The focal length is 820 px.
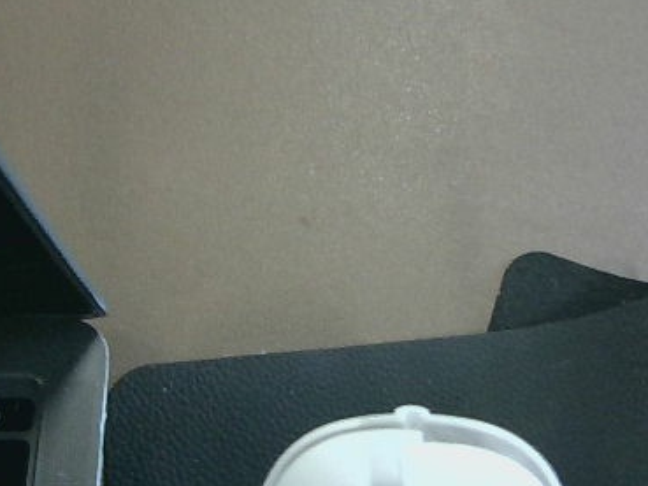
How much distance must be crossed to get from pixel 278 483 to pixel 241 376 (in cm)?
5.1

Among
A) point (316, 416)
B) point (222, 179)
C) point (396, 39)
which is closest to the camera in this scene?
point (316, 416)

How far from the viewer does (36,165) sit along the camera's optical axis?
214 millimetres

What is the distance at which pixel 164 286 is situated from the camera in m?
0.208

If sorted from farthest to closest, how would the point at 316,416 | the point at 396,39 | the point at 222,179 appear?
the point at 396,39 → the point at 222,179 → the point at 316,416

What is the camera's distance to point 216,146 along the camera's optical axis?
0.222 meters

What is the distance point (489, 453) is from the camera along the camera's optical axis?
145 millimetres

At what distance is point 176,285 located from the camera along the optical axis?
208mm

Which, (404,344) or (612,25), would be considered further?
(612,25)

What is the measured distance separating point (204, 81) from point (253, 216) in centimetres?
4.2

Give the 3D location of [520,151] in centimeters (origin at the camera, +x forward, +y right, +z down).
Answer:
(23.3, 5.7, -2.6)

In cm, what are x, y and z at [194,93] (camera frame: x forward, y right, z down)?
(22.7, -3.6, -4.1)

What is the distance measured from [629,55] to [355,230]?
0.348ft

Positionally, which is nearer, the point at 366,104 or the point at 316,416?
the point at 316,416

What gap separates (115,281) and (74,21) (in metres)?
0.077

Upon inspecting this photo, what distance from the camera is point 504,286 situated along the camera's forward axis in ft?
0.711

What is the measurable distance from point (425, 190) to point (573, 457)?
79mm

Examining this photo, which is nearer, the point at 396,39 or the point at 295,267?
the point at 295,267

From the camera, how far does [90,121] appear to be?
22.0cm

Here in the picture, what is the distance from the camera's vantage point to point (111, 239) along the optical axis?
210 mm

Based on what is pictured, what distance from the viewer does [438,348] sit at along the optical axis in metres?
0.207

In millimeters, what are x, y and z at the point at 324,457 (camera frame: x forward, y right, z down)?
(146, 0, 38)

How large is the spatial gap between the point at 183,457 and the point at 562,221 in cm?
12.0
